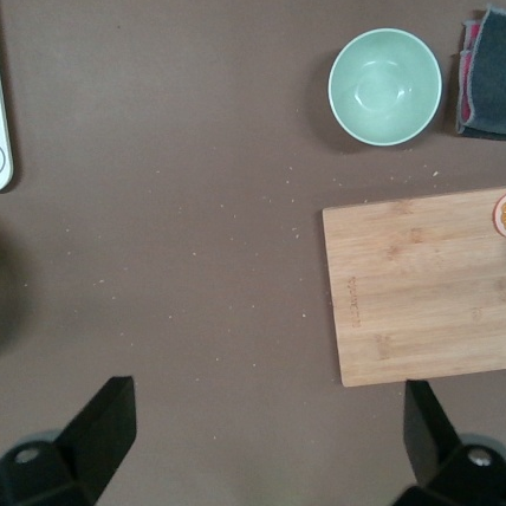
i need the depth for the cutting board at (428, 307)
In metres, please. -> 0.576 m
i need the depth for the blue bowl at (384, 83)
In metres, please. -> 0.522 m
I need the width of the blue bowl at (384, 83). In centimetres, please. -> 12.0 cm
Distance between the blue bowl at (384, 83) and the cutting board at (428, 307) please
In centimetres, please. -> 28.0 cm
